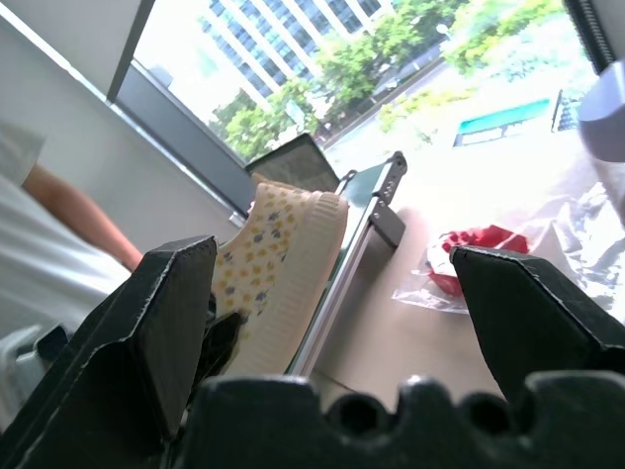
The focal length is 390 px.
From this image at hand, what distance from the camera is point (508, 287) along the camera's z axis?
3.08 inches

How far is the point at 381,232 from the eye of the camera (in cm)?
52.2

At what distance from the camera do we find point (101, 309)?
64mm

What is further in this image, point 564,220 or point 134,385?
point 564,220

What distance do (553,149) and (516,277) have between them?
1.398ft

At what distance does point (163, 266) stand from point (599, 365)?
7.4 cm

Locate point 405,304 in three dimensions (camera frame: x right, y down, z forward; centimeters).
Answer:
(10.3, 7.6, 43.0)

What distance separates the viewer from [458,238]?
0.393 meters

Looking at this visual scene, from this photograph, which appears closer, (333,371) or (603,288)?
(603,288)

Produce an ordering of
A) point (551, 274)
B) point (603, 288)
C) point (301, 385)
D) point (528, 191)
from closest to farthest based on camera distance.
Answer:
point (301, 385) → point (551, 274) → point (603, 288) → point (528, 191)

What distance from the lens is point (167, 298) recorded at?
6.8 cm

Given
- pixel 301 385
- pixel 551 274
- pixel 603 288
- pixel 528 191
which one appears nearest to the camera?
pixel 301 385

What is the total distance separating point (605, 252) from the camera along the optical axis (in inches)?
11.87

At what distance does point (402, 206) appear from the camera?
0.579 meters

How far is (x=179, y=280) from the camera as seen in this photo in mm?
75

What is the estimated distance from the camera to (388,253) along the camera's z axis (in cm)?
52.1

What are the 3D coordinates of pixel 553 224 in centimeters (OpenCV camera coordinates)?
(21.6, -0.9, 35.0)

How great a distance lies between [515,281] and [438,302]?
0.318 meters

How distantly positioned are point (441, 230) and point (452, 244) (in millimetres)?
98

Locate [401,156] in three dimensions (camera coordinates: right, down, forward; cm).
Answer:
(13.8, -12.1, 60.8)

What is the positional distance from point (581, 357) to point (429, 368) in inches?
12.36

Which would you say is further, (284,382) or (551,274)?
(551,274)
